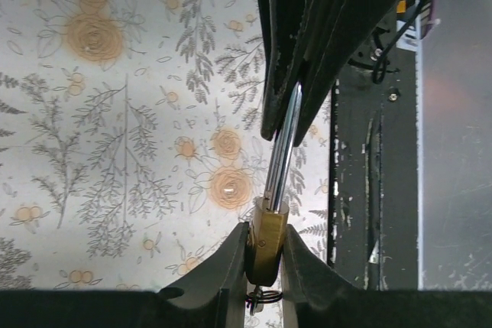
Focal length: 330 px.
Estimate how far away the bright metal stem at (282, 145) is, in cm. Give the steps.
Actual size ≈ 4.2 cm
Edge pixels: (270, 209), (294, 86)
Apparent size = √((294 − 270)² + (209 − 86)²) = 125 px
Depth = focal length × actual size / apparent size = 330 × 4.2 / 125 = 11.1 cm
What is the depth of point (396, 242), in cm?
38.1
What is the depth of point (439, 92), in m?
0.429
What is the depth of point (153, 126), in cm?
28.8
